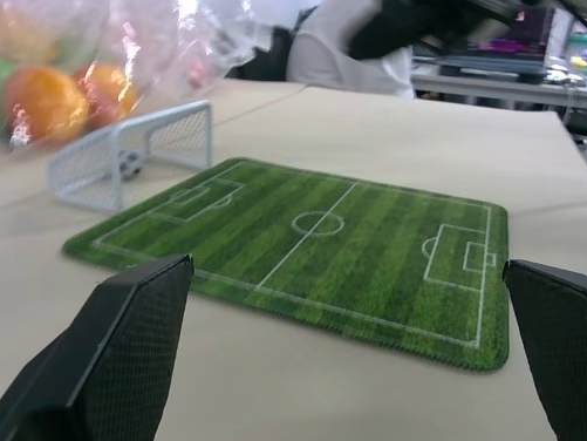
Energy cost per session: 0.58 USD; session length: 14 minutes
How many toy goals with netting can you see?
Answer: There is one toy goal.
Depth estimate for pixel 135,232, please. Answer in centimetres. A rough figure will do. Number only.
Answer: 27
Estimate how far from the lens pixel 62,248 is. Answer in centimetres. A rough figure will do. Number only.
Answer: 26
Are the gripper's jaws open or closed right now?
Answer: The gripper is open, with its two dark fingers spread wide apart.
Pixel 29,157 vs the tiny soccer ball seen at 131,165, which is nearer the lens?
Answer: tiny soccer ball seen at 131,165
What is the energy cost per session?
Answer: 0.58 USD
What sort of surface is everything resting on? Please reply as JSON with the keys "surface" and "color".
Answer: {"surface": "tabletop", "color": "off-white"}
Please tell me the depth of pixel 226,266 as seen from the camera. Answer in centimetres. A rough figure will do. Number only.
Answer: 24
